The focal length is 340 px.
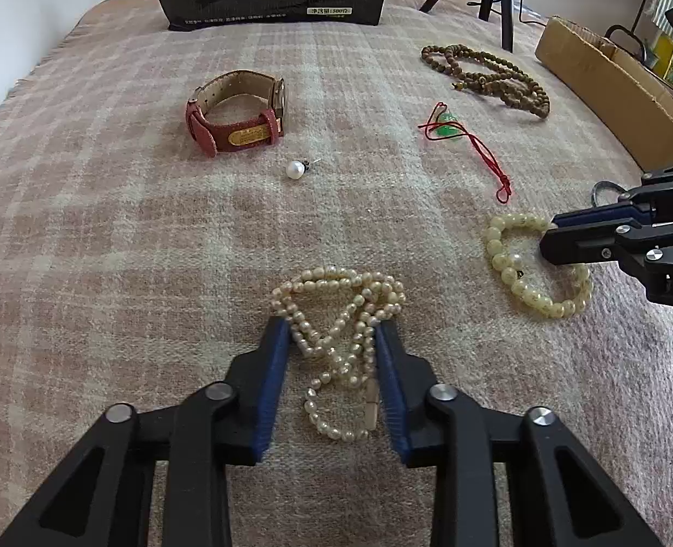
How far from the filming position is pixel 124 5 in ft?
1.022

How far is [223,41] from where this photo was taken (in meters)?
0.235

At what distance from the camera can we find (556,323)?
0.130 m

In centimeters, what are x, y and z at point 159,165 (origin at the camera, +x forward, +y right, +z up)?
(15.3, -9.3, 5.5)

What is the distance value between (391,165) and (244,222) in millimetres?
80

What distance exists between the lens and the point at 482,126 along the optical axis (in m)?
0.194

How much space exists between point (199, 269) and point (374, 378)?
0.080 m

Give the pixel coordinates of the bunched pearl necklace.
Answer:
[344, 320]

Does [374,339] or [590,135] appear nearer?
[374,339]

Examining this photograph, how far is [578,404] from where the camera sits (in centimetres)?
11.0

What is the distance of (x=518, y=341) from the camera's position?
125 mm

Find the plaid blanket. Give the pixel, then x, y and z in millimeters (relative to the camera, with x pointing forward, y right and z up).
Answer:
(110,254), at (127, -102, 6)

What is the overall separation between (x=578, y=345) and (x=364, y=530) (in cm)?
12.0

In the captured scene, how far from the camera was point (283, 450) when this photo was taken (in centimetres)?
10.1

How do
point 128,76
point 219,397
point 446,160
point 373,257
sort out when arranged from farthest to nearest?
1. point 128,76
2. point 446,160
3. point 373,257
4. point 219,397

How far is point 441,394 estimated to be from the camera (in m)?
0.077

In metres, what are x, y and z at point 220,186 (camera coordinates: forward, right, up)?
(0.149, -0.055, 0.041)

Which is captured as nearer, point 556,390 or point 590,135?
point 556,390

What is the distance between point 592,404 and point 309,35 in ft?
1.107
